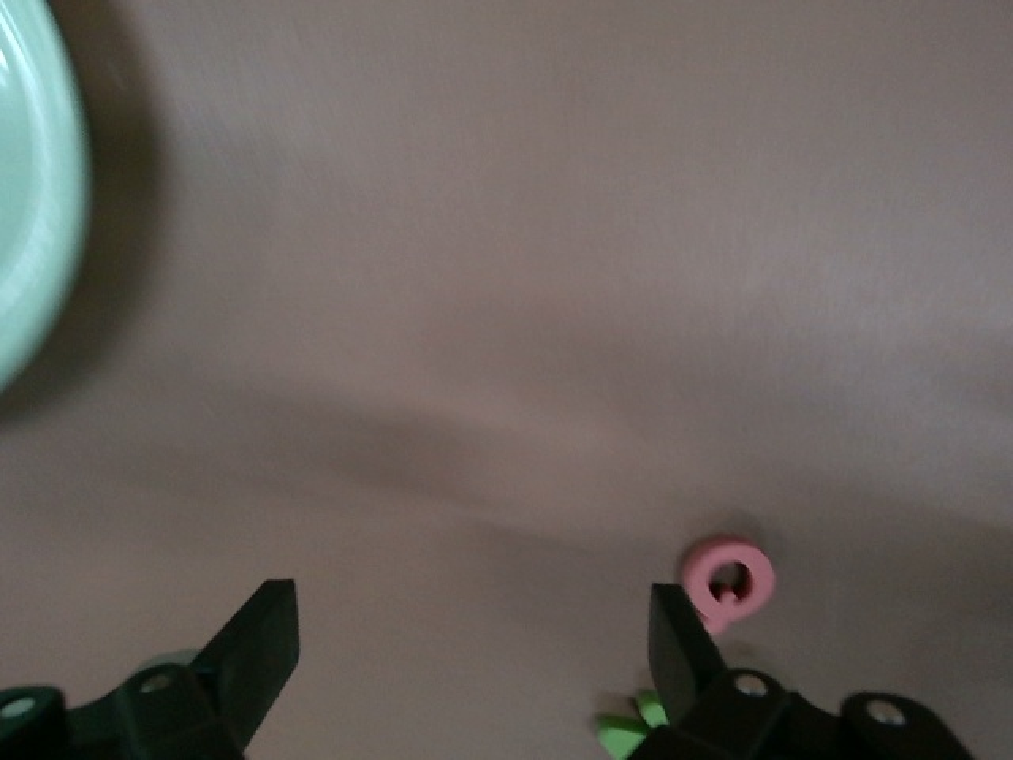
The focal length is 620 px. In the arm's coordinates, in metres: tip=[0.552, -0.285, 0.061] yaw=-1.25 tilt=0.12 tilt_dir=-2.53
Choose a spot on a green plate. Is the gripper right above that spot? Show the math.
Green plate: at (43, 157)
Going straight down, the gripper lands at: (477, 516)
Offset right in the picture ≈ -0.121 m
Offset up in the picture ≈ 0.127 m
Picture right, in the arm's axes = (cos(yaw), sin(yaw)) = (cos(-1.25), sin(-1.25)) = (0.315, -0.949)
Picture up, in the arm's axes = (-sin(yaw), cos(yaw)) = (0.949, 0.315)
Move = offset right × picture right + offset up × picture up = -0.121 × (0.315, -0.949) + 0.127 × (0.949, 0.315) = (0.082, 0.155) m
New position = tip + move = (0.552, -0.285) + (0.082, 0.155) = (0.634, -0.130) m
Distance to move = √(0.082² + 0.155²) = 0.175 m
Lined up (within 0.02 m)? 0.175 ≥ 0.02, so no
